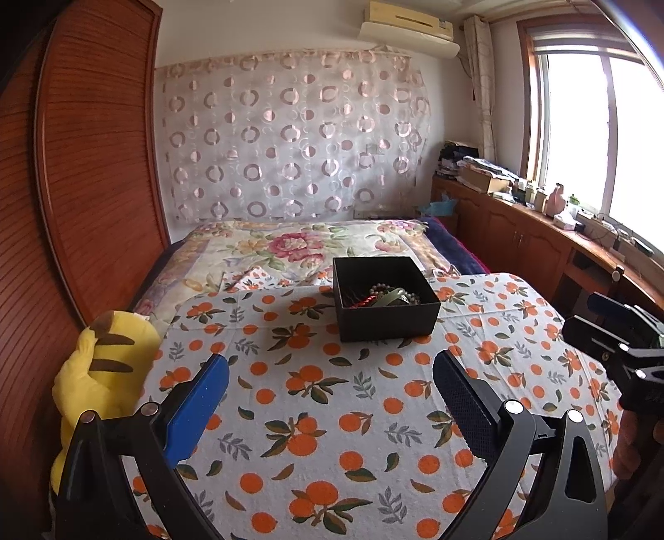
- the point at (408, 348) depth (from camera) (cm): 31.1
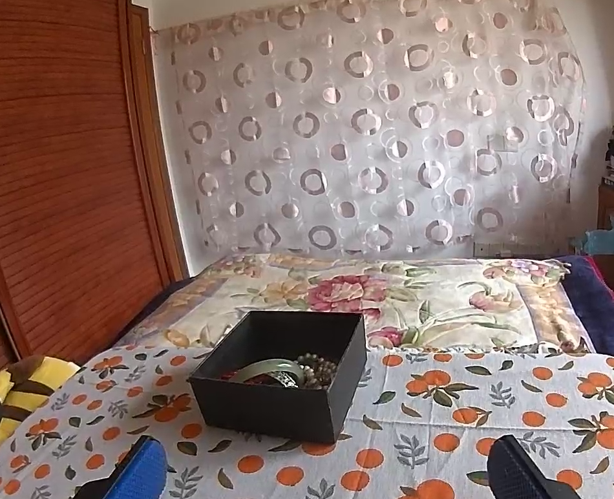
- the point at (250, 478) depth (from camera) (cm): 26.6
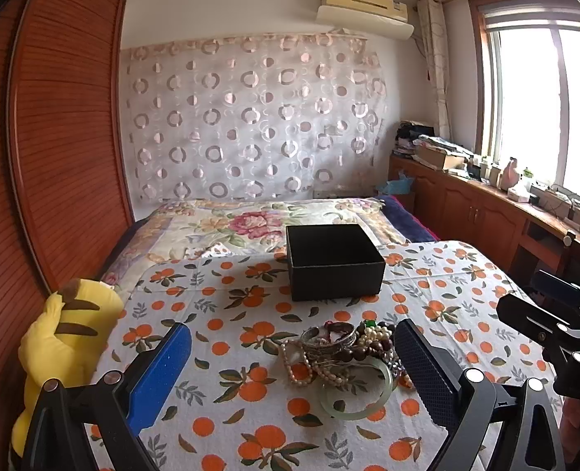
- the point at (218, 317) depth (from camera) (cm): 31.0
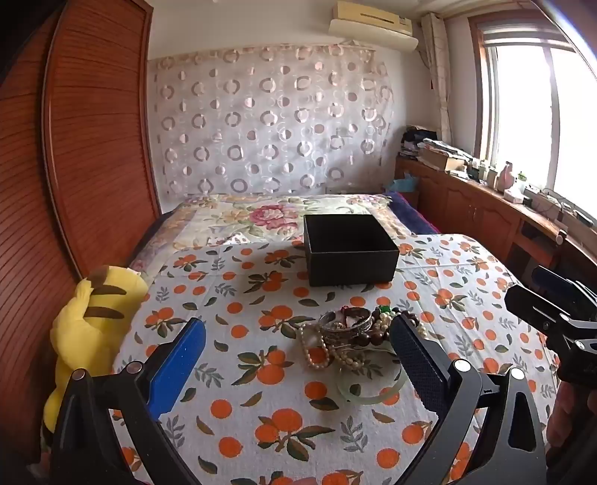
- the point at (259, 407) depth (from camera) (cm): 17.6
